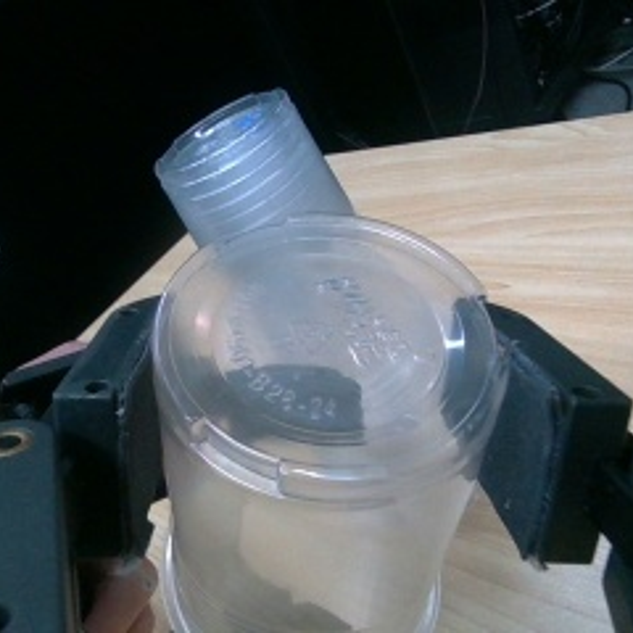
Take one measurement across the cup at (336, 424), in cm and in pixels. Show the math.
Real size ≈ 4.5 cm
Edges: (162, 424), (491, 424)
Apparent size = 491 − 162 = 329 px
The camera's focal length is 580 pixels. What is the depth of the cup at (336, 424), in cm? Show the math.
Distance from the camera = focal length × real size ÷ apparent size = 580 × 4.5 ÷ 329 = 7.9 cm
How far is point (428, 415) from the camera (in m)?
0.075
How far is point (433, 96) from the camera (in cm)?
148.5
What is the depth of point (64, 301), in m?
1.096
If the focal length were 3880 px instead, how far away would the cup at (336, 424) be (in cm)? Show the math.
Distance from the camera = focal length × real size ÷ apparent size = 3880 × 4.5 ÷ 329 = 53.1 cm
